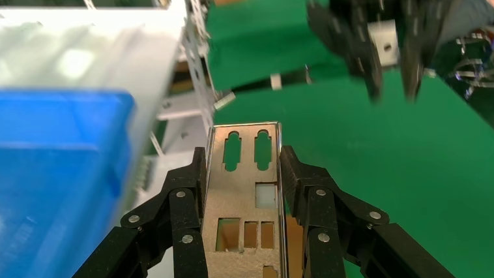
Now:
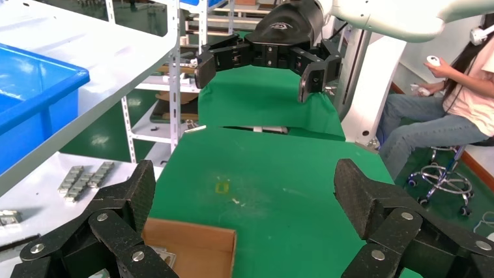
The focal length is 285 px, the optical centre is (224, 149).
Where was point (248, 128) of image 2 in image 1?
[267, 79]
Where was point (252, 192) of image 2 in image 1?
[316, 159]
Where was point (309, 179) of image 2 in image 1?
[370, 125]
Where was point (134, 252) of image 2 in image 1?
on the gripper
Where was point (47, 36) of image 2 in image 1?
[44, 51]
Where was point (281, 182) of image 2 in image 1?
[341, 138]
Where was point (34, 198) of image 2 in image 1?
hidden
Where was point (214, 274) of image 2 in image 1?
hidden
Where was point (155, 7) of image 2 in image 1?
out of view
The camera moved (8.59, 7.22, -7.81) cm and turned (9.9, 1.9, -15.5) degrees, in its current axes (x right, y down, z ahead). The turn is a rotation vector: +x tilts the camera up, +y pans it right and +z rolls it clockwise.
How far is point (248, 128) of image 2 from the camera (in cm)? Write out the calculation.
In image 1: (267, 79)
Lens distortion: small
Without the rotation = (267, 79) rotated by (-9.9, -1.9, 15.5) degrees = (267, 141)
Disparity in x = 267 - 248 = 19 px
Pixels from centre = 267 - 224 = 43 px
Depth = (focal length * move right - pixels from centre * move ahead) / disparity = (285 * 8.59 - 43 * (-7.81)) / 19 = (2448.15 - (-335.83)) / 19 = 2783.98 / 19 = 146.5 cm
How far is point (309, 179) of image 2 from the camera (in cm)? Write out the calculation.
In image 1: (370, 125)
Lens distortion: small
Without the rotation = (370, 125) rotated by (-9.9, -1.9, 15.5) degrees = (355, 212)
Disparity in x = 355 - 309 = 46 px
Pixels from centre = 355 - 224 = 131 px
Depth = (focal length * move right - pixels from centre * move ahead) / disparity = (285 * 8.59 - 131 * (-7.81)) / 46 = (2448.15 - (-1023.11)) / 46 = 3471.26 / 46 = 75.5 cm
